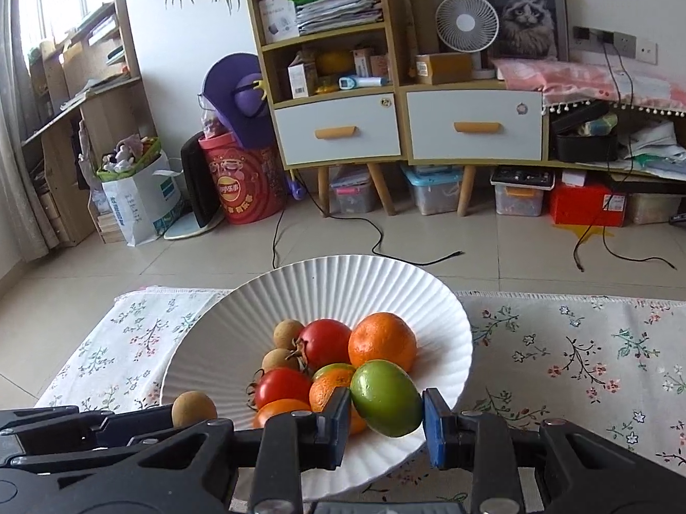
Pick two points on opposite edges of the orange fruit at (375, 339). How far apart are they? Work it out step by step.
Physical span ~ 3.9 cm
Edge pixels: (350, 337), (416, 344)
Span in pixels = sqrt((416 - 350)**2 + (344 - 337)**2) = 66 px
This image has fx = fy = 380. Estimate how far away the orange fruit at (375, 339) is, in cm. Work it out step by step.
Distance = focal length * physical span / span in pixels = 380 * 3.9 / 66 = 22.5 cm
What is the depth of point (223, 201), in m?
1.247
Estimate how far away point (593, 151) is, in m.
0.846
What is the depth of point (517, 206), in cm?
105.5
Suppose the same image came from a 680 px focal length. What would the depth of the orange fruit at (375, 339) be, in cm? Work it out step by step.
Distance = focal length * physical span / span in pixels = 680 * 3.9 / 66 = 40.2 cm
